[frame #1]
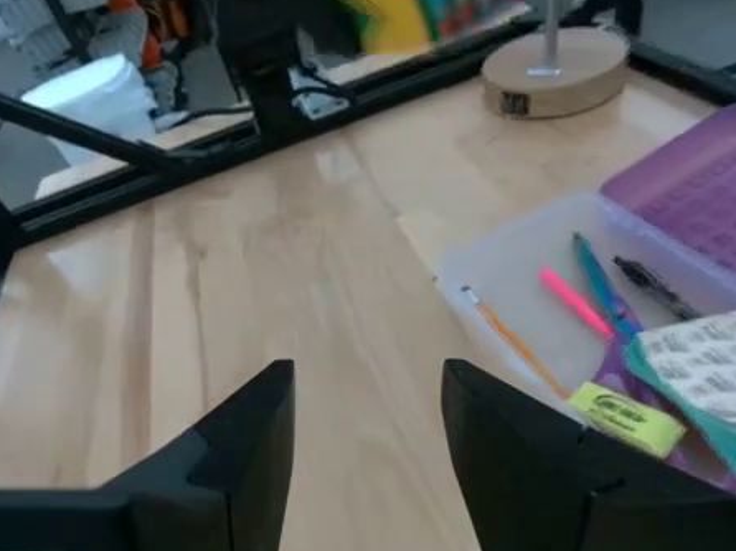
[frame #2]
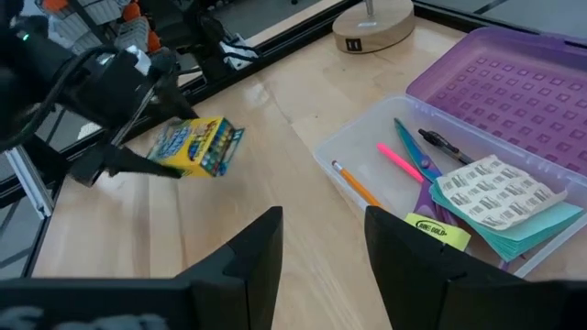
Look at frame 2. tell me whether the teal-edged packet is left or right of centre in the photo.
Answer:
right
